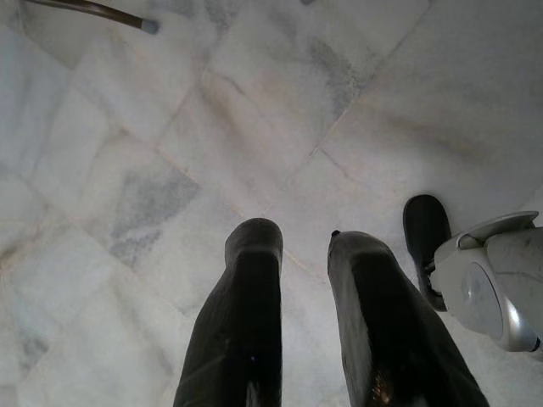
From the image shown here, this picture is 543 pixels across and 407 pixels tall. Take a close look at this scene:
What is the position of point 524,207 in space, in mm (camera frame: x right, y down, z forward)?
(415, 8, 570)

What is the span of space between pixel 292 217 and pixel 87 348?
57.1 cm

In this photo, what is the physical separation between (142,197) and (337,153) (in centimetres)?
42.1

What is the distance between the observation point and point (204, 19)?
2.260ft

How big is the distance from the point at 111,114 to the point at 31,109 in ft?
0.811

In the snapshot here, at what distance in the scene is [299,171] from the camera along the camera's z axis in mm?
656

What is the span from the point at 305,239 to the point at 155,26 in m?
0.539

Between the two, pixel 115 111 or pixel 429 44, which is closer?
pixel 429 44

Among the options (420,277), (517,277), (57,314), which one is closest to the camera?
(517,277)

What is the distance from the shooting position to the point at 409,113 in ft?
1.989

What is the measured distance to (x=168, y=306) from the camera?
733 mm

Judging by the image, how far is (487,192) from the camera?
582 millimetres

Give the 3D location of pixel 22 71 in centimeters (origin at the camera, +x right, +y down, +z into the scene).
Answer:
(-62.3, -32.3, 85.2)

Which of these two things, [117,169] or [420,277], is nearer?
[420,277]

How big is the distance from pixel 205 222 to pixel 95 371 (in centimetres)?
44.8

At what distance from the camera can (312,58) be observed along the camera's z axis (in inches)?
25.26

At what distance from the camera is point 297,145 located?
65.5cm

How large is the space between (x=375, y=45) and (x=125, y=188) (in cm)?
58.0

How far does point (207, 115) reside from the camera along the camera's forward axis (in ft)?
2.291

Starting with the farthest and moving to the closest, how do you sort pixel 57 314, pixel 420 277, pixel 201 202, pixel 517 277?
pixel 57 314 > pixel 201 202 > pixel 420 277 > pixel 517 277

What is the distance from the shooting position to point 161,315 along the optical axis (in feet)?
2.422

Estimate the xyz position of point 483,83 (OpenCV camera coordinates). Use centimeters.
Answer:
(35.2, -20.0, 58.0)

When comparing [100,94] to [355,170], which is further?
[100,94]
